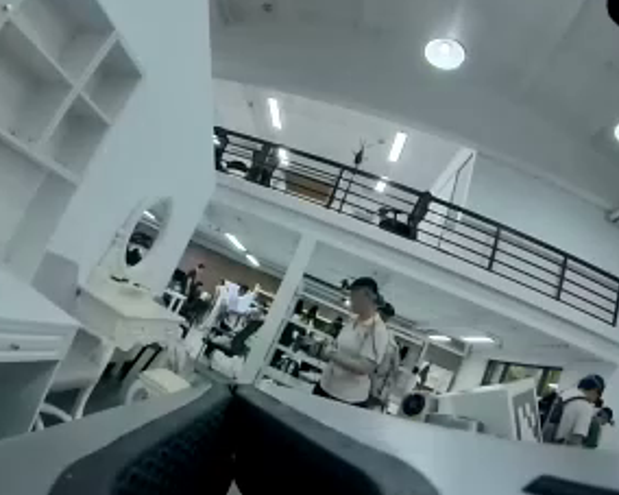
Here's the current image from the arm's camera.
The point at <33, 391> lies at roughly 1.02 meters from the camera.
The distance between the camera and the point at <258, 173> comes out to 5.61 meters.
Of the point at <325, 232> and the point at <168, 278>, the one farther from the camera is the point at <325, 232>.
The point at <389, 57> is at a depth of 5.17 meters.
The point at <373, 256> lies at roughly 4.92 meters from the camera.
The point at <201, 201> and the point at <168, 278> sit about 0.84 meters from each other.
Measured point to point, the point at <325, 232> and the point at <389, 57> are 3.17 meters apart.
